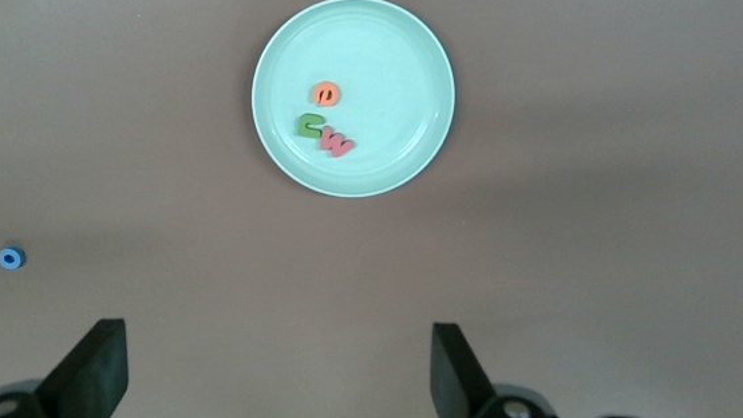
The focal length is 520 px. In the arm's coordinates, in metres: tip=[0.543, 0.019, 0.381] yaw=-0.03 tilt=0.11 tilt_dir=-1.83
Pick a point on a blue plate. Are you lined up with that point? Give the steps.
Blue plate: pixel (360, 43)
Going straight down, the gripper lands at: (312, 123)
Offset right in the image ≈ 0.050 m
Offset up in the image ≈ 0.081 m
Image right, in the arm's axes = (cos(yaw), sin(yaw)) = (cos(-0.03), sin(-0.03)) = (1.000, -0.030)
Image up, in the arm's axes = (-sin(yaw), cos(yaw)) = (0.030, 1.000)
Move = offset right * image right + offset up * image up = 0.050 * (1.000, -0.030) + 0.081 * (0.030, 1.000) = (0.052, 0.080) m
New position = tip + move = (0.543, 0.019) + (0.052, 0.080) = (0.595, 0.099) m
Distance to move = sqrt(0.052^2 + 0.080^2) = 0.095 m
Lined up (within 0.02 m)? 0.095 >= 0.02, so no
